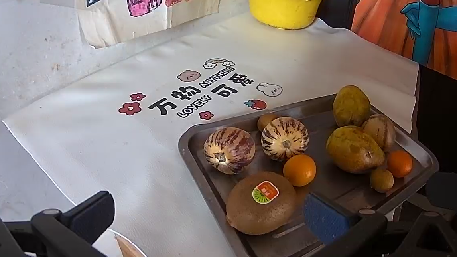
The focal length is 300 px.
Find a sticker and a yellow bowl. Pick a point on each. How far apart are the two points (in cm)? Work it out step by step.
Sticker: at (265, 191), depth: about 23.7 cm
Yellow bowl: at (282, 7), depth: about 62.4 cm
Gap in the image plane: about 34.0 cm
Depth gap = 62.4 - 23.7 = 38.7 cm
Distance = sqrt(gap in the image plane^2 + depth gap^2) = sqrt(34.0^2 + 38.7^2) = 51.5 cm
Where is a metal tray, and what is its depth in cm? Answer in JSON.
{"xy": [417, 149], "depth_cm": 33.1}
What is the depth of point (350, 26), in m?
0.92
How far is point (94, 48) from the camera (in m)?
0.46
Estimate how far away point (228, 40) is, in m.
0.61
